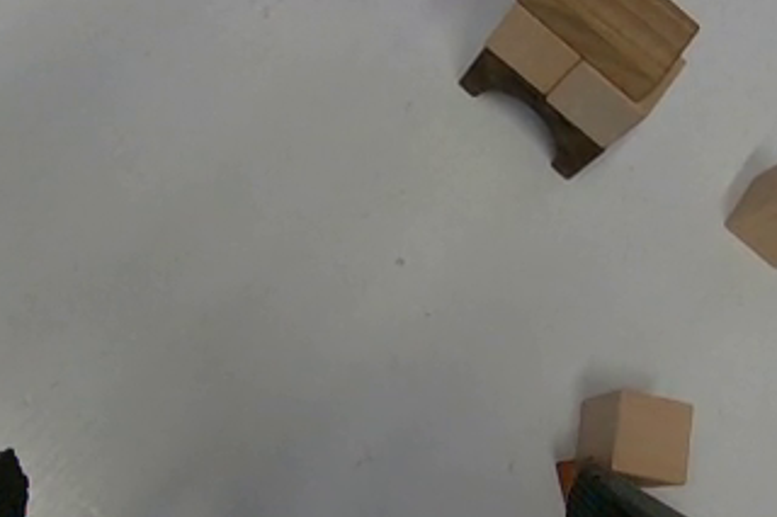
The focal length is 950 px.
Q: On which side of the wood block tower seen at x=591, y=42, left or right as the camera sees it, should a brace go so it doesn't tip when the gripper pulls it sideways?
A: Left.
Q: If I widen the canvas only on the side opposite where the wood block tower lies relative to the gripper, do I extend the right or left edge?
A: Left.
